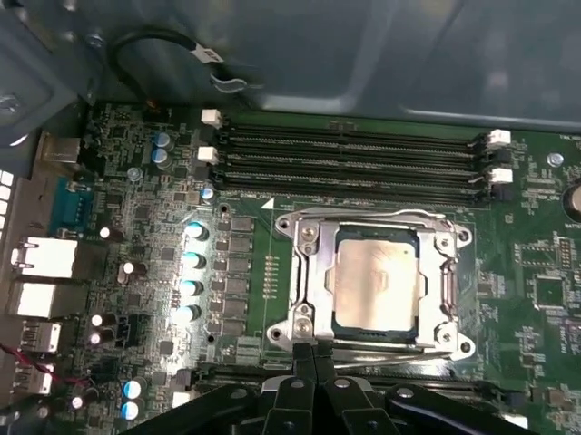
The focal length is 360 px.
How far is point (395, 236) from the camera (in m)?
0.184
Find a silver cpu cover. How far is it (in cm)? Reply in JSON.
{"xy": [376, 285], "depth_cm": 17.5}
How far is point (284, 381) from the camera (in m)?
0.117
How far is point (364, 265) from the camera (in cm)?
17.7
